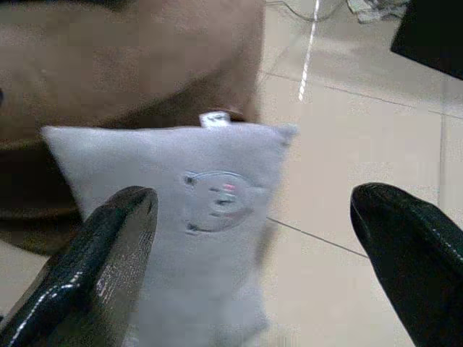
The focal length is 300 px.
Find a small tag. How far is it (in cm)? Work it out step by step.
Pixel: (218, 118)
Edge pixels: (200, 120), (229, 118)
Apparent size = √((229 − 200)² + (120 − 118)²) = 29 px
Actual size ≈ 3.6 cm
Distance = focal length × actual size / apparent size = 300 × 3.6 / 29 = 37.2 cm
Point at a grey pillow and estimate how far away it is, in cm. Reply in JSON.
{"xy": [214, 176], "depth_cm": 33.5}
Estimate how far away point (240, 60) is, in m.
0.525
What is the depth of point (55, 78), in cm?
37.0
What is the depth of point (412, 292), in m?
0.074
